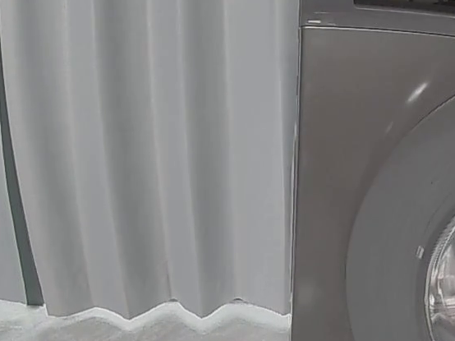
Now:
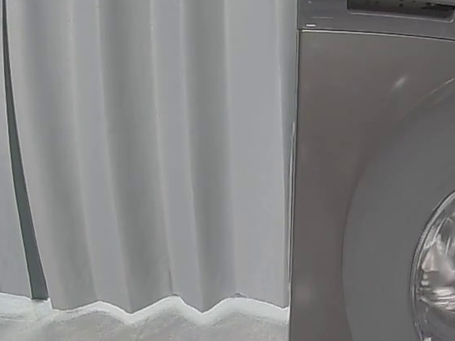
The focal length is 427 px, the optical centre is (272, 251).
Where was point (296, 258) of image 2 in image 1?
[298, 271]
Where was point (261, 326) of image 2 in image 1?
[262, 334]
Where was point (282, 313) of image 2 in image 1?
[283, 320]
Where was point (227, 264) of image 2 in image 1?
[227, 269]
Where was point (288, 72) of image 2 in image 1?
[289, 72]
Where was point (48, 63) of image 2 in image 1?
[42, 63]
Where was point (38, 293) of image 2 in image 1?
[33, 299]
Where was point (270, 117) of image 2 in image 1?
[271, 118]
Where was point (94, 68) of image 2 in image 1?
[89, 68]
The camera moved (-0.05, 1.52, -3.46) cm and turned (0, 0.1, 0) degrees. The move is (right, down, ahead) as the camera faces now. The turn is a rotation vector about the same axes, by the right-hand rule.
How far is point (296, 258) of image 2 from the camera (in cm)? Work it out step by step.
In image 1: (298, 271)
Lens distortion: small
With the camera's turn undone = (298, 271) rotated by (0, -0.1, 0) degrees = (297, 271)
Disparity in y = 271 - 258 = 13 px
Pixels from centre = 271 - 251 = 20 px
Depth = (focal length * move down - pixels from centre * move ahead) / disparity = (427 * 1.52 - 20 * (-3.46)) / 13 = (649.04 - (-69.2)) / 13 = 718.24 / 13 = 55.2 cm
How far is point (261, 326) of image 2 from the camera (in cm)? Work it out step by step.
In image 1: (262, 334)
Lens distortion: small
With the camera's turn undone = (262, 334) rotated by (0, -0.1, 0) degrees = (261, 334)
Disparity in y = 334 - 326 = 8 px, too small to triangulate
Estimated depth: about 120.4 cm
